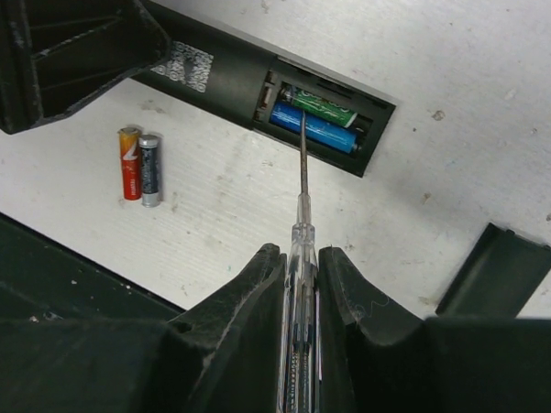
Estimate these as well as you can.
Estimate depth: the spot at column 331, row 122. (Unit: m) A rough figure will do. Maybe 0.19 m.
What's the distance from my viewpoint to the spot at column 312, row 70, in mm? 185 mm or so.
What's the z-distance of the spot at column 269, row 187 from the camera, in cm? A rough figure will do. I'd estimate 23 cm.
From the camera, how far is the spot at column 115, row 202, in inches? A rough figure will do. Approximately 10 in.
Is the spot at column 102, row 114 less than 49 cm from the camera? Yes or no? Yes.
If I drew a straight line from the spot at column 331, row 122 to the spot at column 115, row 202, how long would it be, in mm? That's roughly 152 mm.
